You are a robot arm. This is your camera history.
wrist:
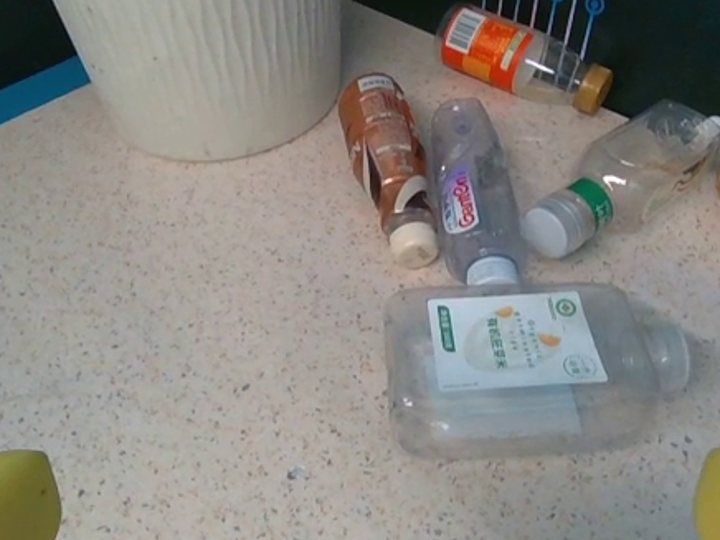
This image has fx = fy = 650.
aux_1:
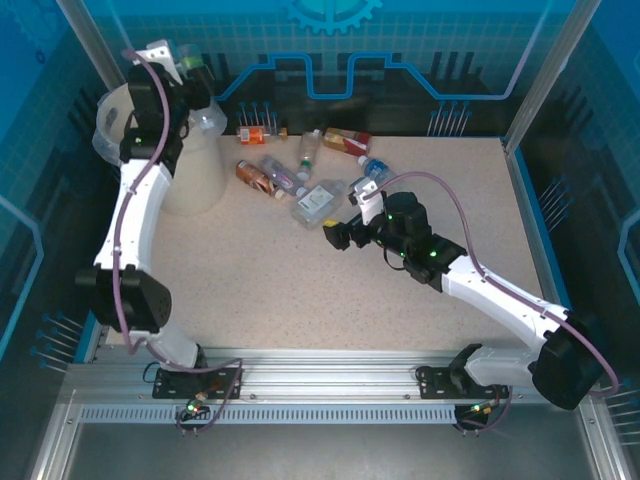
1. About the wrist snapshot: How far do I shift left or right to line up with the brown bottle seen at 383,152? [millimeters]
Right: 11 millimetres
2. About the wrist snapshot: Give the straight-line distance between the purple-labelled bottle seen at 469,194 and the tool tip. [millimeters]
348 millimetres
